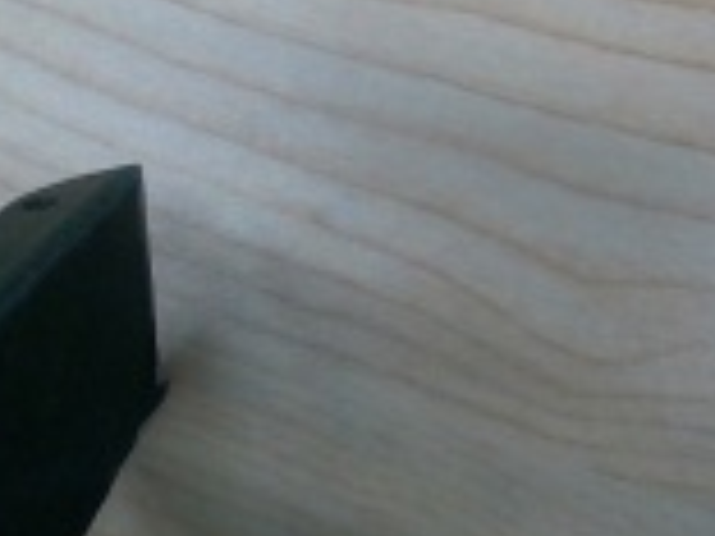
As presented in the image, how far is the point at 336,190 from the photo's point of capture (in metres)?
0.112

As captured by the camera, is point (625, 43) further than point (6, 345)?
Yes

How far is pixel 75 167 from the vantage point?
11.5 centimetres

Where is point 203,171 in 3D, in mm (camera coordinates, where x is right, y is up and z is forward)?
(-17, 11, 114)

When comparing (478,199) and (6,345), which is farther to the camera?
(478,199)

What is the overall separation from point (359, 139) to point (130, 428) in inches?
1.62

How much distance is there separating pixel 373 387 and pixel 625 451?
1.02 inches

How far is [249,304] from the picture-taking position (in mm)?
107

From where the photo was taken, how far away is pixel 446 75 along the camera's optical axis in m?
0.117

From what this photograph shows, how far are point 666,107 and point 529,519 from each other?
5.0 cm

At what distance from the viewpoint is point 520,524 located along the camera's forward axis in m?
0.096

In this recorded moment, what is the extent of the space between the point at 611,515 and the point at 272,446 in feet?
0.110

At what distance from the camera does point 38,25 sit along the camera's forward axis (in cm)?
12.4

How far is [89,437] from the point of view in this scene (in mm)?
80

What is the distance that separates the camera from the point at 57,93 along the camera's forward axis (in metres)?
0.120

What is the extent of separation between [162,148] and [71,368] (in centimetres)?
4.4

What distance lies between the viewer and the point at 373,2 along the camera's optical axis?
0.122 meters

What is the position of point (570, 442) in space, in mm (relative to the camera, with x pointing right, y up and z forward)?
(21, -17, 99)

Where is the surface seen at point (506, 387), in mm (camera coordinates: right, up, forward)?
(15, -12, 101)

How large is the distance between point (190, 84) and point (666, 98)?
56 mm
